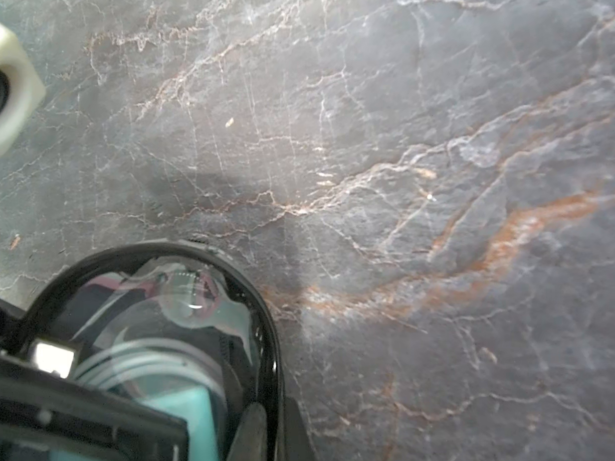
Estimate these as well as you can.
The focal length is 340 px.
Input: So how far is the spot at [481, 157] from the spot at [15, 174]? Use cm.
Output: 20.5 centimetres
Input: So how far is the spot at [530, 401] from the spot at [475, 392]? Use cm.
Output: 1.3 centimetres
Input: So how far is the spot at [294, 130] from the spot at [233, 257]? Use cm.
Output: 4.8 centimetres
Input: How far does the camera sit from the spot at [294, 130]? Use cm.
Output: 12.3 centimetres
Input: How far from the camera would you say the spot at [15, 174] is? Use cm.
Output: 15.4 centimetres
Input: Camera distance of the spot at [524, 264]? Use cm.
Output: 10.0 centimetres
